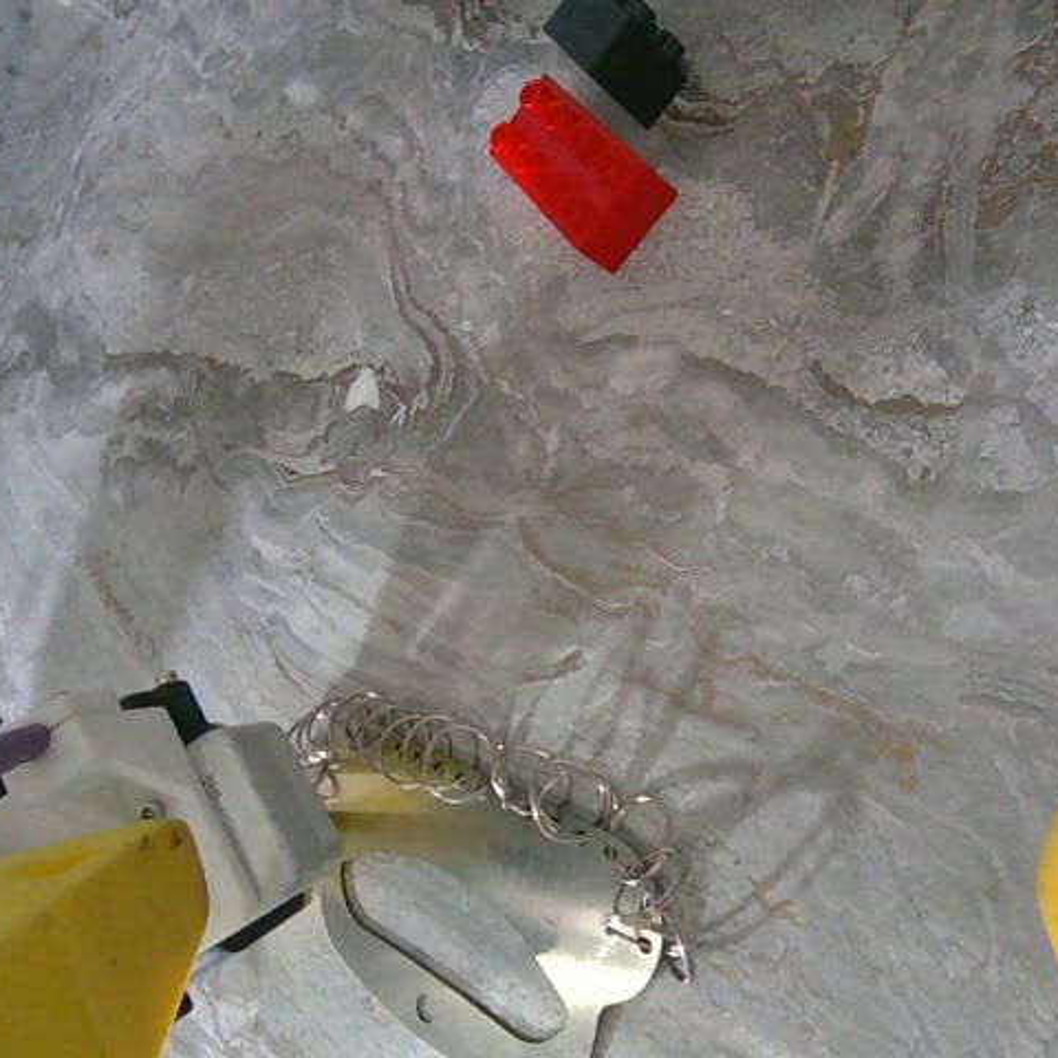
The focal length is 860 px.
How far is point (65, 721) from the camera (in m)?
0.188
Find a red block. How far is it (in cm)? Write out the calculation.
Pixel: (598, 192)
Edges: (541, 210), (610, 133)
Size in pixels = sqrt((610 - 541)**2 + (210 - 133)**2) = 103 px
True size ~ 3.0 cm
Depth = focal length * true size / size in pixels = 860 * 3.0 / 103 = 25.0 cm
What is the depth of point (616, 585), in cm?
24.8
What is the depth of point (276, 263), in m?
0.393
